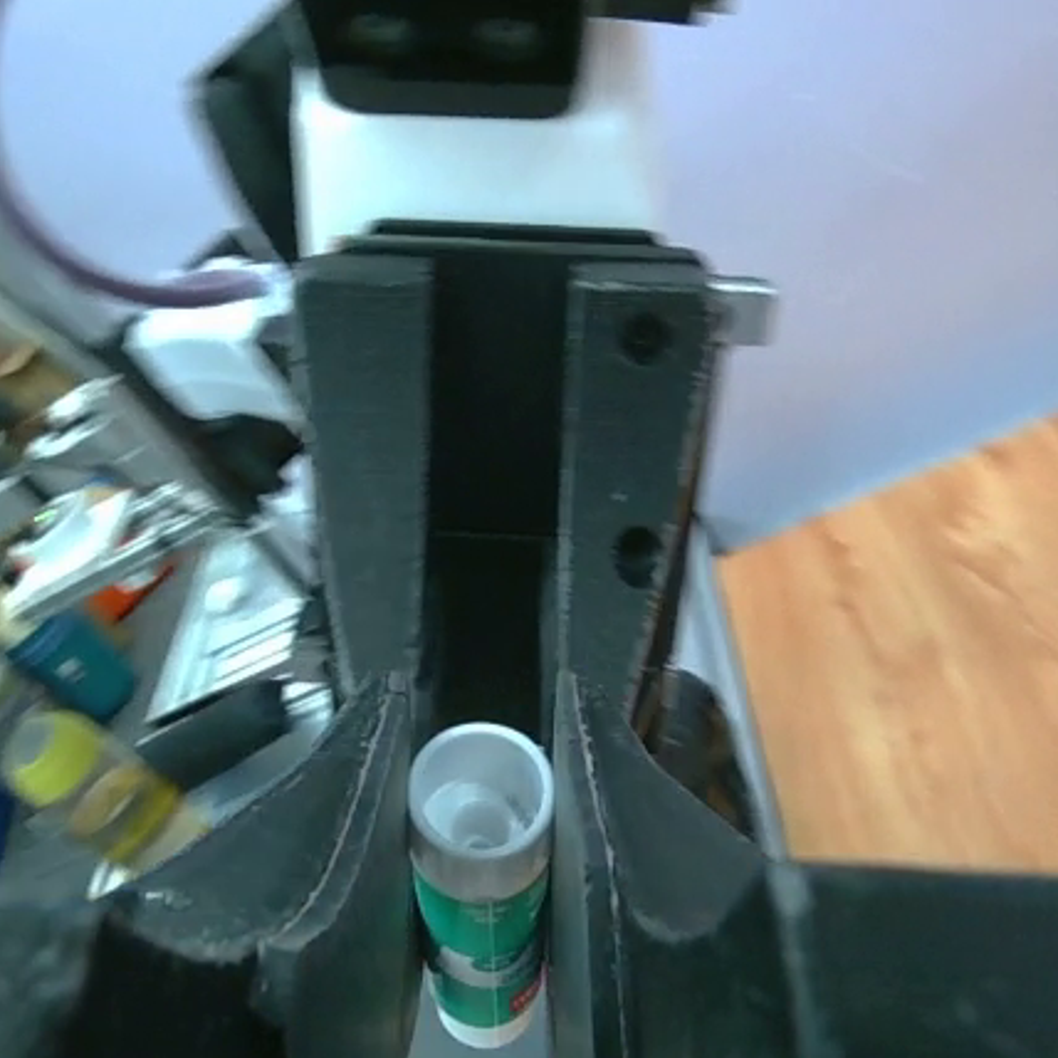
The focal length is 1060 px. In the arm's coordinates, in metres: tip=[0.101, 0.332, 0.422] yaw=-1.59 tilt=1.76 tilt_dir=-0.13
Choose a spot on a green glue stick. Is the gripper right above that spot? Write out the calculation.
Green glue stick: at (478, 774)
Going straight down, the gripper lands: below the picture
Gap right in the picture ≈ 0.005 m
Gap up in the picture ≈ -0.016 m (measured in the arm's xy plane; from this camera angle, the point appears above the landing spot)
Picture right, in the arm's axes = (cos(yaw), sin(yaw)) = (cos(-1.59), sin(-1.59)) = (-0.019, -1.000)
Picture up, in the arm's axes = (-sin(yaw), cos(yaw)) = (1.000, -0.019)
Move = gap right × picture right + gap up × picture up = 0.005 × (-0.019, -1.000) + (-0.016) × (1.000, -0.019) = (-0.016, -0.005) m
Target = tip + move = (0.101, 0.332) + (-0.016, -0.005) = (0.085, 0.327) m
Length of the move = √((-0.016)² + (-0.005)²) = 0.017 m
Lined up (within 0.02 m)? 0.017 < 0.02, so yes
